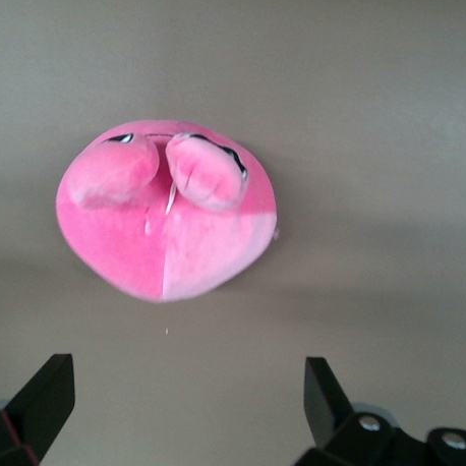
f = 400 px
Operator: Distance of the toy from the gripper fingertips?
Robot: approximately 12.6 centimetres
